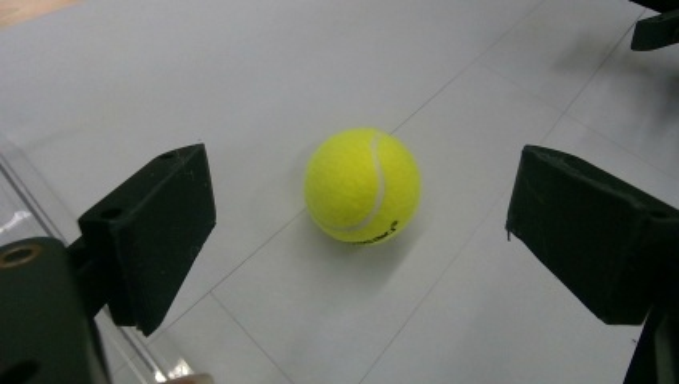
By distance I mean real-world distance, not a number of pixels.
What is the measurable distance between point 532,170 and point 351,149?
0.335ft

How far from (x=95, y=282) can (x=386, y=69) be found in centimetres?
28.9

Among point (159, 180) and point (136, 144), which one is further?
point (136, 144)

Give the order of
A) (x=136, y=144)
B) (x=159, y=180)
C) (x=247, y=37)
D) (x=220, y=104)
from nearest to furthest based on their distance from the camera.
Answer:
(x=159, y=180) < (x=136, y=144) < (x=220, y=104) < (x=247, y=37)

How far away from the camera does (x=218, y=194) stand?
0.225m

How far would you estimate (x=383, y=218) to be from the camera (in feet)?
0.579

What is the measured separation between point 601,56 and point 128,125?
447 mm

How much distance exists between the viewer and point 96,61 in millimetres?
277

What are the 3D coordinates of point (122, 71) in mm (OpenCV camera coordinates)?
(-173, -96, 274)

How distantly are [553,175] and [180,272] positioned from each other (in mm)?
89

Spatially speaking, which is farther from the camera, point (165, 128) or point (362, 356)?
point (165, 128)

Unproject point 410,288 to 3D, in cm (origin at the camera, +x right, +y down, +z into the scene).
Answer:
(4.2, 5.8, 20.7)

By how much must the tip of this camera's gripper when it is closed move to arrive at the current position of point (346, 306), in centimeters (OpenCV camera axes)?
(-0.1, 7.0, 9.0)

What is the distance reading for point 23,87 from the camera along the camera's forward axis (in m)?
0.256

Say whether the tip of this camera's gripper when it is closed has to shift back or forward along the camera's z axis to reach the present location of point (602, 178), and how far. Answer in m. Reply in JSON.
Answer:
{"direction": "back", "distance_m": 0.035}

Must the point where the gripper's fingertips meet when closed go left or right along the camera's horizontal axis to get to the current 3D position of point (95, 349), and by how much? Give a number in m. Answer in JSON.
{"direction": "left", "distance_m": 0.038}

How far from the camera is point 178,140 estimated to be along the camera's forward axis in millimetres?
244

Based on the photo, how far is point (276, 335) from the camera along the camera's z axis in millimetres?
185

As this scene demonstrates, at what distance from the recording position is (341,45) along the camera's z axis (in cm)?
32.0

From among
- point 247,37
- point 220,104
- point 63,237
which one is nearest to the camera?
point 63,237

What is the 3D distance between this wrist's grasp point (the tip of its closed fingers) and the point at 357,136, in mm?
80

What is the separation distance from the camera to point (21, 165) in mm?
221

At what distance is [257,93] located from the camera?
276 millimetres

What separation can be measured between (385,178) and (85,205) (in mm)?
182

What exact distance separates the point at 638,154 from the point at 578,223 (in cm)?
29.5

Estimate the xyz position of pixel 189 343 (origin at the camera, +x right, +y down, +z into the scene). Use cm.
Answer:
(-7.7, 7.8, 17.8)

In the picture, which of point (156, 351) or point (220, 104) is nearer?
point (156, 351)
